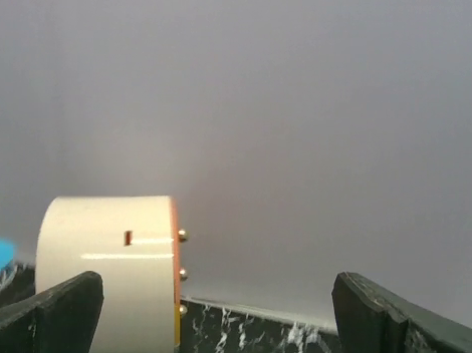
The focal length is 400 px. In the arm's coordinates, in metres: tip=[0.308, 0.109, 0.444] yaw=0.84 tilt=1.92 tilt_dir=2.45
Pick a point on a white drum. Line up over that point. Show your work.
White drum: at (108, 272)
Where the gripper would land: below the image
Gap right in the image ≈ -0.116 m
Gap up in the image ≈ 0.275 m
Image right, in the arm's axes = (cos(yaw), sin(yaw)) = (cos(0.84), sin(0.84)) = (0.667, 0.745)
Image up, in the arm's axes = (-sin(yaw), cos(yaw)) = (-0.745, 0.667)
Move = gap right * image right + gap up * image up = -0.116 * (0.667, 0.745) + 0.275 * (-0.745, 0.667) = (-0.282, 0.097) m
New position = tip + move = (0.308, 0.109) + (-0.282, 0.097) = (0.026, 0.206) m
Length of the move = sqrt((-0.282)^2 + 0.097^2) = 0.298 m
Lined up before the move (within 0.02 m)? 0.298 >= 0.02, so no
